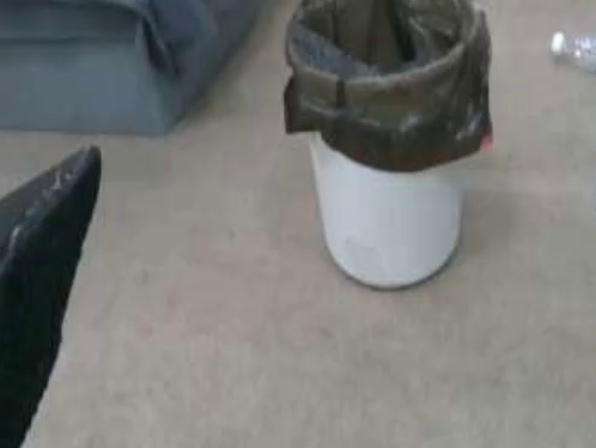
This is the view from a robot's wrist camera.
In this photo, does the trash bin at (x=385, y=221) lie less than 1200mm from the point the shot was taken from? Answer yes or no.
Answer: yes
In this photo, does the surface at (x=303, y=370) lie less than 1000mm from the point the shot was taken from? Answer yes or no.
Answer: yes
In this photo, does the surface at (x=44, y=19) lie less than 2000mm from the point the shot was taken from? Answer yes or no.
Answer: yes
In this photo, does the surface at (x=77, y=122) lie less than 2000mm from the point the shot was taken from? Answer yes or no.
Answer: yes
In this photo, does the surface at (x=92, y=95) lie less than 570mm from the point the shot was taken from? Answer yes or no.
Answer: no
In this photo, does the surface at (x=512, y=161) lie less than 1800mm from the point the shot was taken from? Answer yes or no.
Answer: yes
